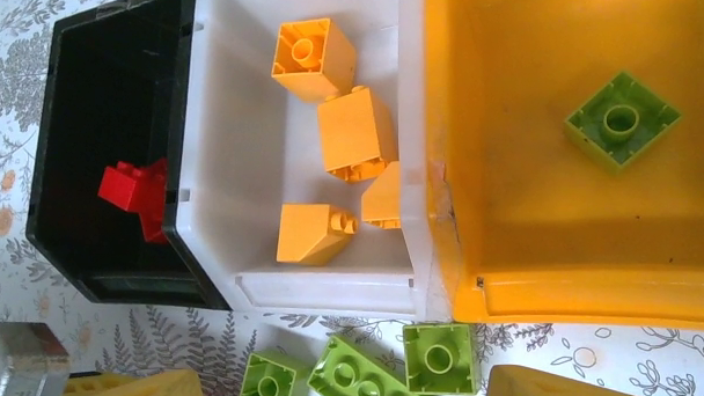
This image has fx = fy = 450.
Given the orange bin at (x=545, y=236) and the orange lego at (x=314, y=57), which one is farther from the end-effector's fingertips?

orange lego

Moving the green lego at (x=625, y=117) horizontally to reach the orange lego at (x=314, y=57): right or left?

left

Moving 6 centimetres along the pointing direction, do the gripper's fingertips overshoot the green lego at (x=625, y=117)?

Nope

